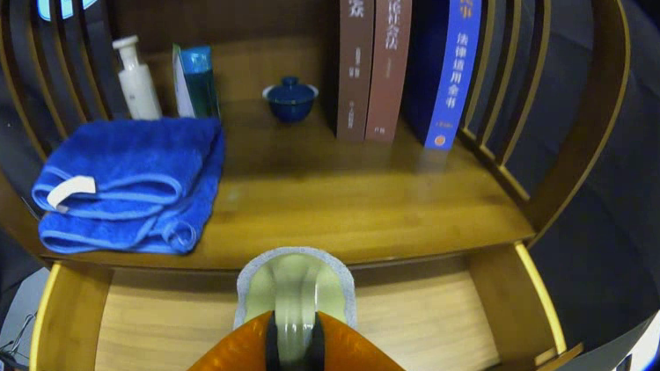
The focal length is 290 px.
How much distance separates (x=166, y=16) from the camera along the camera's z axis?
12.53 inches

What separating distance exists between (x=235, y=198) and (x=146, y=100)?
0.210 metres

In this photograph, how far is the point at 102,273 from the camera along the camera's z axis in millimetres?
269

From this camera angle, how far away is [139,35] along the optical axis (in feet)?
1.076

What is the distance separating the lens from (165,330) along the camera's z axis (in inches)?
9.92

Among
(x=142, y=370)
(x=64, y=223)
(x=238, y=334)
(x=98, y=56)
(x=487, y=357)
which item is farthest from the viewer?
(x=98, y=56)

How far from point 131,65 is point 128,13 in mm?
159

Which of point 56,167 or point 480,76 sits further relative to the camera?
point 480,76

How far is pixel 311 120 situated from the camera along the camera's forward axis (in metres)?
0.409

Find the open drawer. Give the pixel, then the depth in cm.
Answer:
(432,313), 29.4 cm

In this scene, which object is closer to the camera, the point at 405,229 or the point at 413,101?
the point at 405,229

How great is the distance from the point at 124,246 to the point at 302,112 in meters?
0.286

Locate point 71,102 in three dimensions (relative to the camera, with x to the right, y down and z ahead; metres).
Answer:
(-0.322, -0.132, 0.241)

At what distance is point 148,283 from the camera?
29.8 centimetres

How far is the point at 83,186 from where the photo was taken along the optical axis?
0.180m

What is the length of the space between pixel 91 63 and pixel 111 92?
0.074 metres

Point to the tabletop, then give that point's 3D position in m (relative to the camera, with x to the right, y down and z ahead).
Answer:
[345, 199], at (0.015, 0.015, 0.283)

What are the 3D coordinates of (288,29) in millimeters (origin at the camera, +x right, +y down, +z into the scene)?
(-56, -277, 379)

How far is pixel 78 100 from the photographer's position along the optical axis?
0.250 metres
